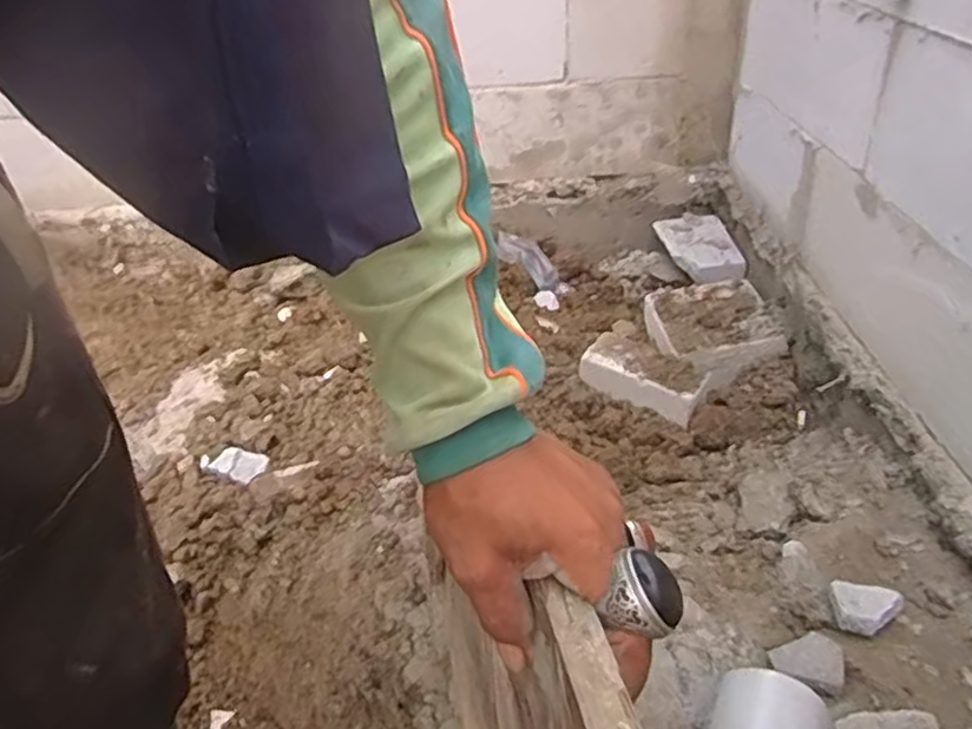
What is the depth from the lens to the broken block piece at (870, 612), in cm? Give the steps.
Edge pixels: (829, 601), (903, 601)
Physical span parallel to the image plane ≈ 7.5 cm
Span in pixels = 903 − 829 = 74 px
Focal length ≈ 760 px
Distance = focal length × physical span ÷ span in pixels = 760 × 7.5 ÷ 74 = 77.0 cm
